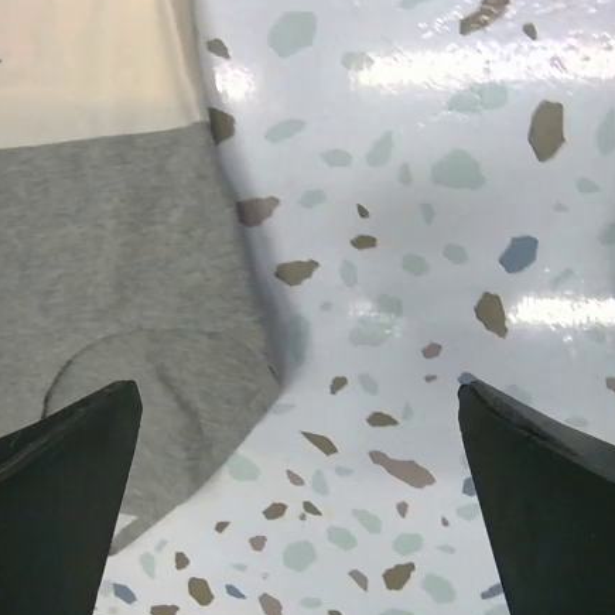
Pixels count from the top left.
What lateral offset separates the cloth at 40,239 from the gripper's fingertips, in cm?
left by 12.2 cm
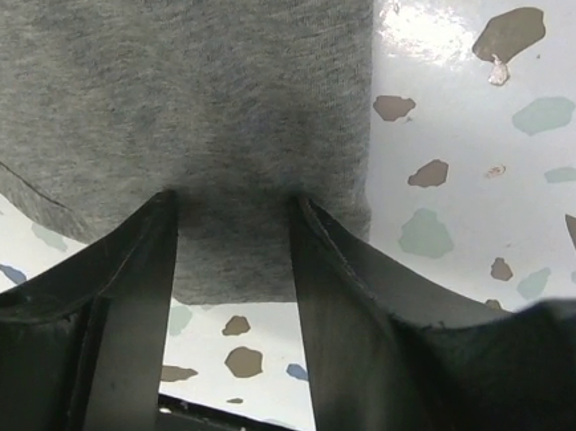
What lateral offset separates the cloth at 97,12 from the gripper's fingertips, in cm?
left by 3.2 cm
